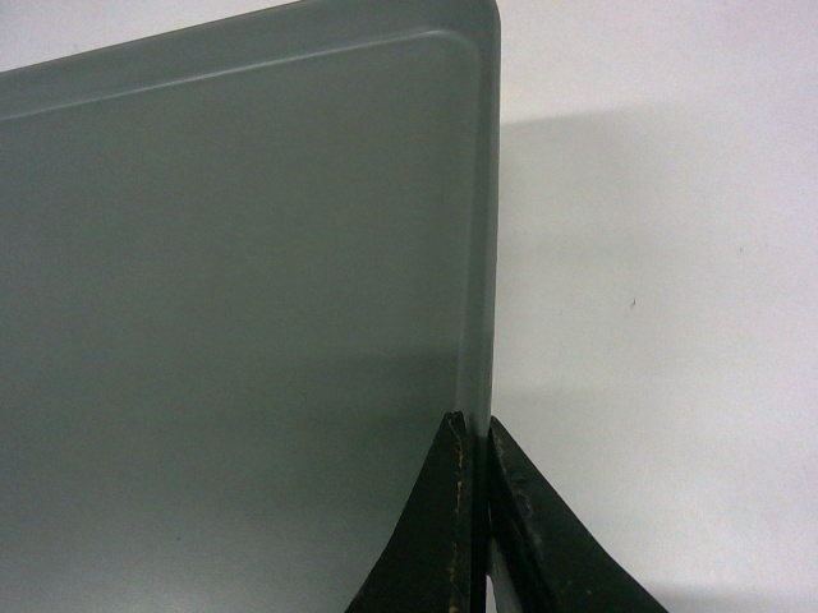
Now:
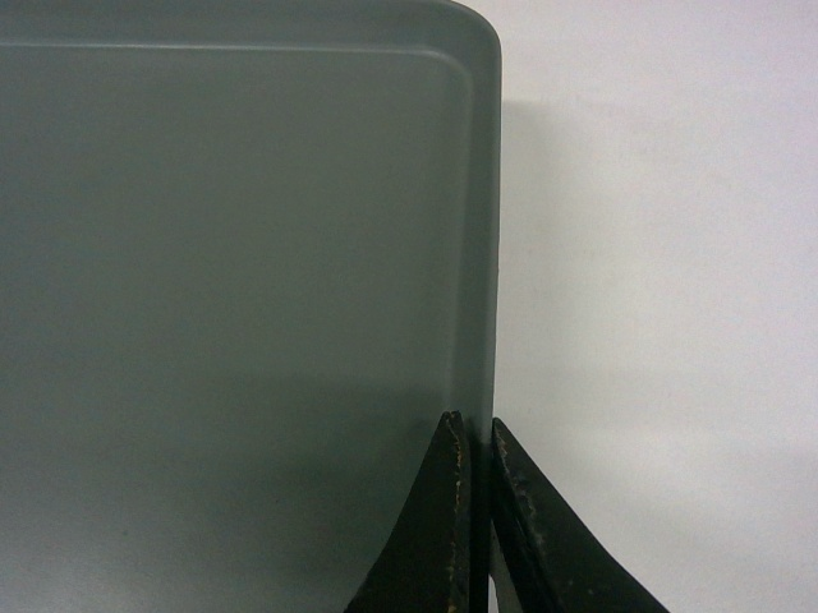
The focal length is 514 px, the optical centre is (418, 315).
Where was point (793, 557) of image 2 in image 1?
[637, 166]
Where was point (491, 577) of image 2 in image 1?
on the gripper
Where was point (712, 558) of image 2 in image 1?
[597, 176]
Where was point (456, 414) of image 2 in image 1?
on the gripper
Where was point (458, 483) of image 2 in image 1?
on the gripper
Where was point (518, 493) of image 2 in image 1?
on the gripper
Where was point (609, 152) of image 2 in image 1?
out of view
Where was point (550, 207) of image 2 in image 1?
[504, 30]
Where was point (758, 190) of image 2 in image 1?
out of view
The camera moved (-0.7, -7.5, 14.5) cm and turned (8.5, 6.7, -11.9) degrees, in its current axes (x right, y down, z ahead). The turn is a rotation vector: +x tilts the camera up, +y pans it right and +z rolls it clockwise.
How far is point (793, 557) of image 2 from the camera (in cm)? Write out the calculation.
Match in image 1: (637, 166)
Lens distortion: small
With the camera's turn undone = (637, 166) rotated by (-8.5, -6.7, 11.9) degrees = (581, 289)
Parallax in y = 289 − 557 = -268 px
Pixels from centre = 289 − 315 = -26 px
Depth = (focal length × move down − pixels from centre × move ahead) ÷ parallax = (514 × (-7.5) − (-26) × 14.5) ÷ (-268) = (-3855 − (-377)) ÷ (-268) = -3478 ÷ (-268) = 13.0 cm
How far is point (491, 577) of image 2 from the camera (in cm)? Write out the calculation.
Match in image 1: it moves with the camera, so can't triangulate
Estimated depth ≈ 8.9 cm
